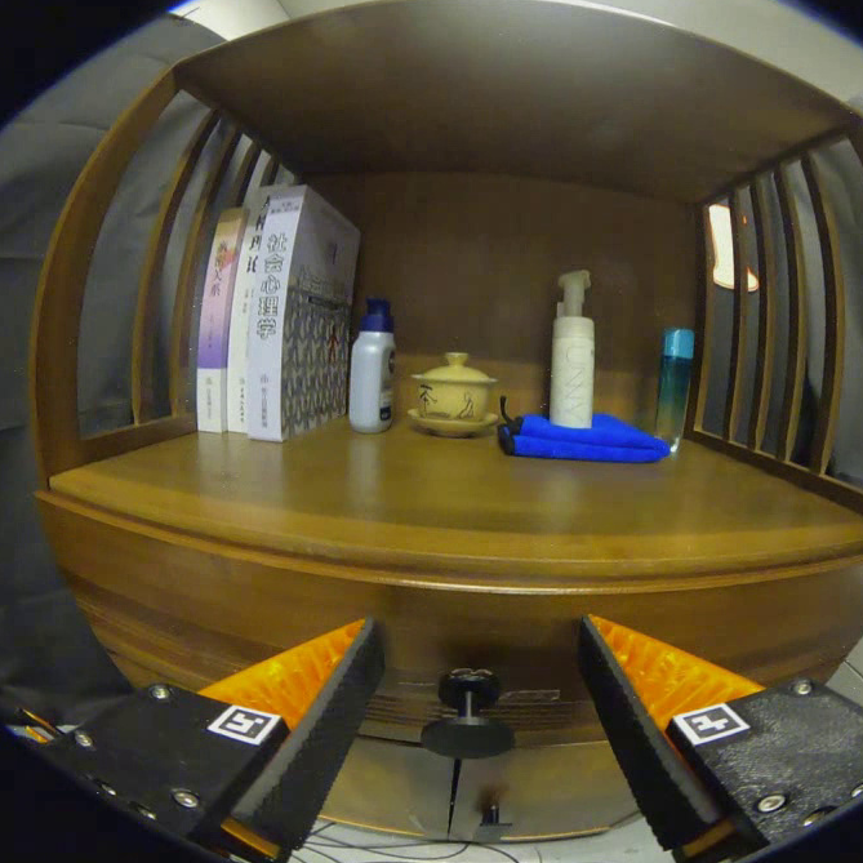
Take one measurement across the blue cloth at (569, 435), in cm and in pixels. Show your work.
Physical size ≈ 13.9 cm
Opposite edges: (499, 432), (663, 441)
Size in pixels = √((663 - 499)² + (441 - 432)²) = 164 px
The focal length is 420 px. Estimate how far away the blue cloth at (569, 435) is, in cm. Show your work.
Distance from the camera = focal length × physical size / size in pixels = 420 × 13.9 / 164 = 35.6 cm
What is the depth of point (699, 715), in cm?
6.4
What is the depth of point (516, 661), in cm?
15.0
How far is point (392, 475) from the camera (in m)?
0.255
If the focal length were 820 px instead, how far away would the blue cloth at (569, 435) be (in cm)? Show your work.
Distance from the camera = focal length × physical size / size in pixels = 820 × 13.9 / 164 = 69.5 cm
